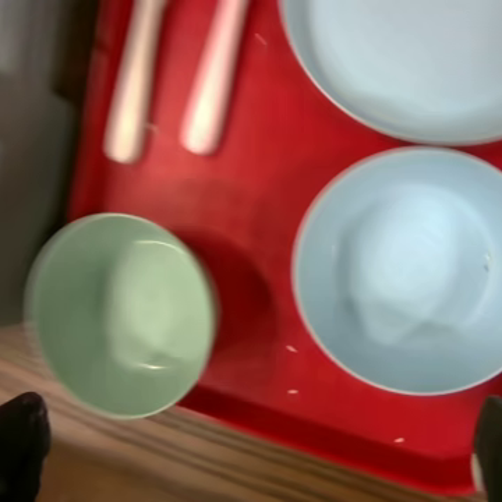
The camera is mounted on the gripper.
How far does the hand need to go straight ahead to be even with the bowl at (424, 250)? 0.164 metres
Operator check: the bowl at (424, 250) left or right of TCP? right
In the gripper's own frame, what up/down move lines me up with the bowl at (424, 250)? 0.037 metres down
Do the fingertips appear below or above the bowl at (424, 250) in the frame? below
